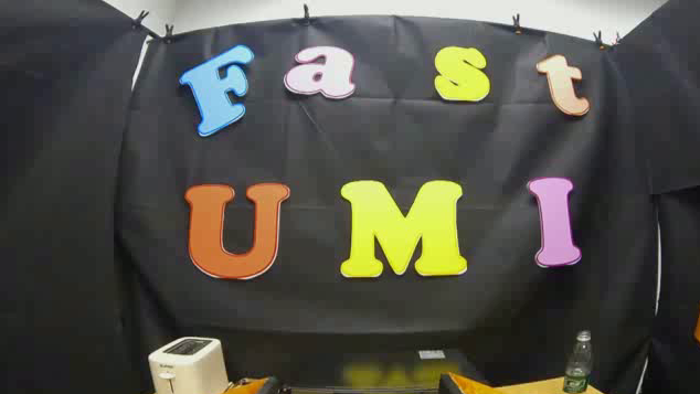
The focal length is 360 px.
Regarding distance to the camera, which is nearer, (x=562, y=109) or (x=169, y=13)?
(x=562, y=109)

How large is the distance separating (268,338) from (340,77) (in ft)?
2.845

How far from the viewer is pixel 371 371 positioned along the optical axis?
0.499 meters

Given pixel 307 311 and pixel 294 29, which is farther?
pixel 294 29

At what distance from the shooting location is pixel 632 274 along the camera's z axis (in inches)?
31.01

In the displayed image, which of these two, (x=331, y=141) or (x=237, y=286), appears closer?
(x=237, y=286)

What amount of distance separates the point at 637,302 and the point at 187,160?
1.450 m

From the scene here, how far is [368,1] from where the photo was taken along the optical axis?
124.3cm

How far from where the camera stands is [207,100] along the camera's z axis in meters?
1.007

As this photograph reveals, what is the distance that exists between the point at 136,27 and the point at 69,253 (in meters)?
0.847

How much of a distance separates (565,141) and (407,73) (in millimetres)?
543

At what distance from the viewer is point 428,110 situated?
1.001m

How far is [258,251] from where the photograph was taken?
888 mm

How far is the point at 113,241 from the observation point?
820mm

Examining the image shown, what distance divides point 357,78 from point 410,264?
0.641 metres

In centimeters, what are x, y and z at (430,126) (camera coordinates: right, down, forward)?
(23.0, -23.7, 99.1)

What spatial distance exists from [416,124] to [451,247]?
0.412m

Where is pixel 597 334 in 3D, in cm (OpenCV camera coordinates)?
(72.8, 44.1, 77.0)

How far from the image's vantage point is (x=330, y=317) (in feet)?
2.710

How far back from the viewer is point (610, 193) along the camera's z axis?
86.4 centimetres

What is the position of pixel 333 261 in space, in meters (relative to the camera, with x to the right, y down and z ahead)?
(-0.041, 0.183, 0.877)
